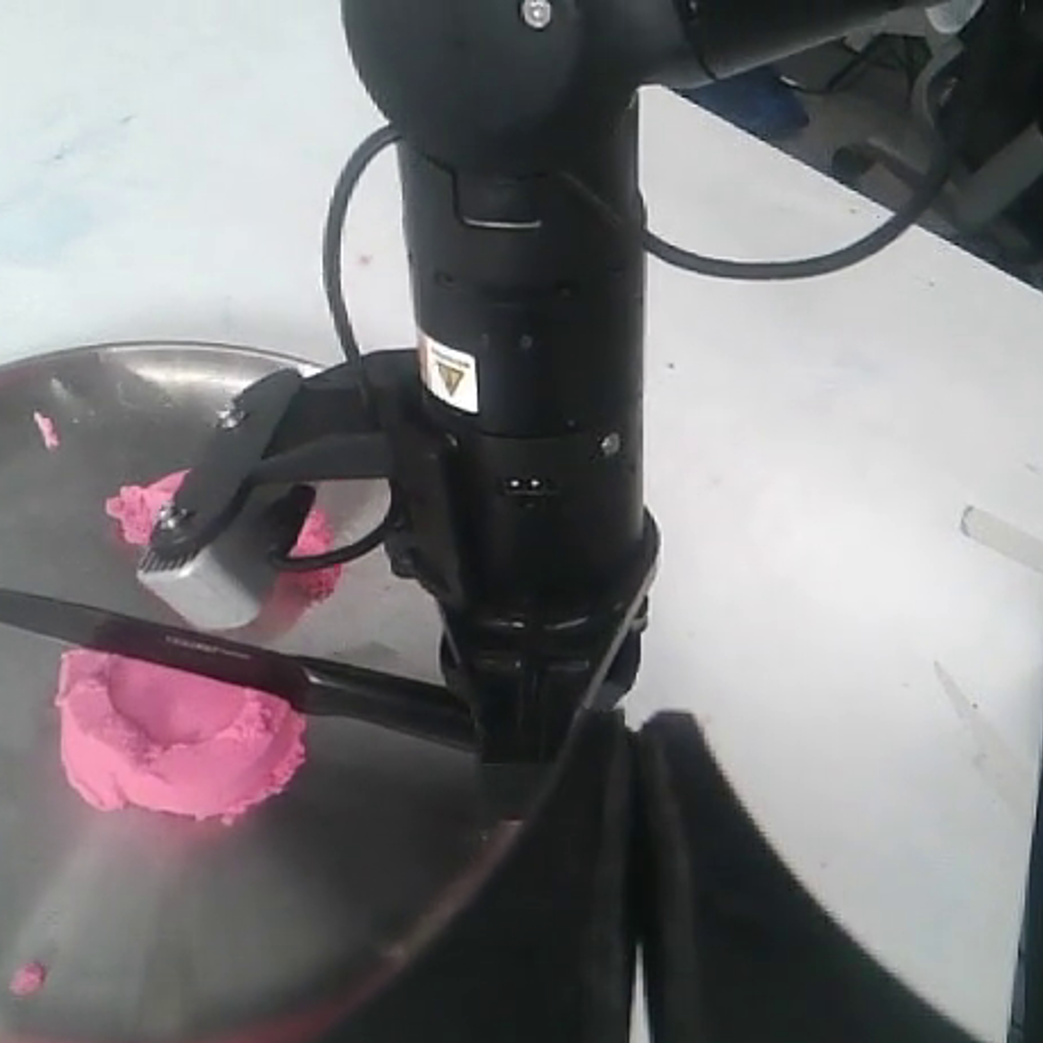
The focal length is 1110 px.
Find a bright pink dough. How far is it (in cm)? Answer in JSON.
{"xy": [153, 737], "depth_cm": 34.1}
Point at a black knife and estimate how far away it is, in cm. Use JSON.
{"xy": [319, 687], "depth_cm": 33.9}
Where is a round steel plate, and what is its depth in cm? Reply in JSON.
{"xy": [198, 944], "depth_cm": 32.4}
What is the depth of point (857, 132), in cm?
181.4
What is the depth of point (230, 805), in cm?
34.4
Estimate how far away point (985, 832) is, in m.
0.438
